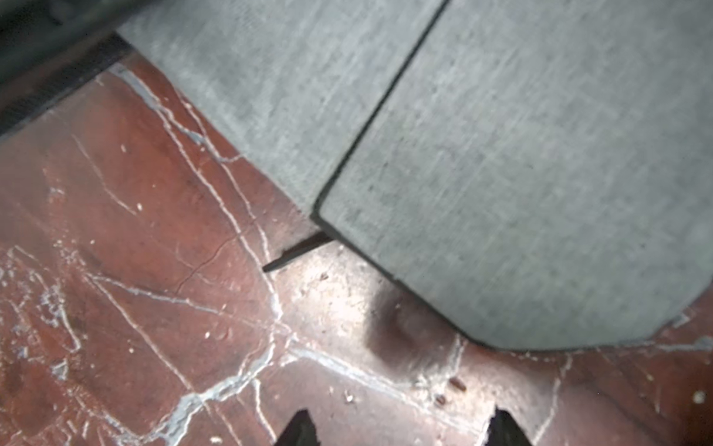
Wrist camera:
Question: If I'm looking through this camera, how far away is the spot at pixel <19, 161>? Tell me briefly.
Answer: About 15.1 cm.

Question: How far is the spot at pixel <460, 363> from me, looking through this camera? Tell me briefly.
Answer: Somewhere near 11.5 cm.

Question: Is the spot at pixel <687, 139> nearer to the point the photo was taken from than the spot at pixel <146, 185>? Yes or no?
Answer: Yes.

Question: Figure out the depth difference between the spot at pixel <225, 416> and the closer spot at pixel <279, 180>
Tell me briefly.
Answer: The spot at pixel <225, 416> is 5.6 cm farther back.

Question: I'm checking: the spot at pixel <173, 313> further than 7.7 cm from the camera? Yes or no?
Answer: Yes.

Question: How far is the spot at pixel <687, 139> located from the spot at pixel <279, 180>? Tell me briefly.
Answer: Roughly 7.9 cm.

